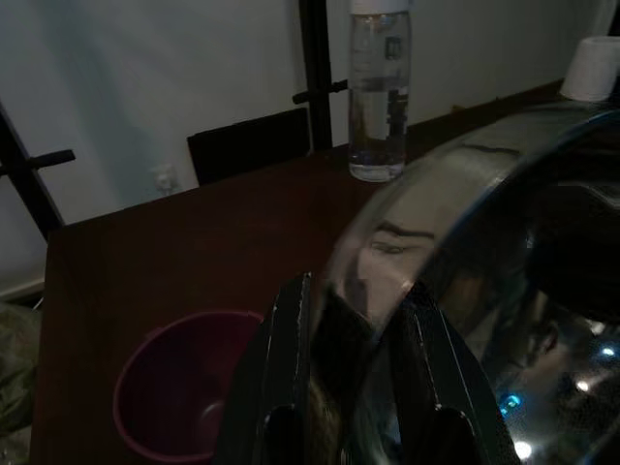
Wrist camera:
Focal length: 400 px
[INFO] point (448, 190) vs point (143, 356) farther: point (143, 356)
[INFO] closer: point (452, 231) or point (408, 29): point (452, 231)
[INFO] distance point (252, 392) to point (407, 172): 2.4 inches
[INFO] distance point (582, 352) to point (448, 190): 5.7 inches
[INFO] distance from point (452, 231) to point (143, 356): 8.8 inches
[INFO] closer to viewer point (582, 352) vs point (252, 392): point (252, 392)
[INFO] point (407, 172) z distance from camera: 3.8 inches
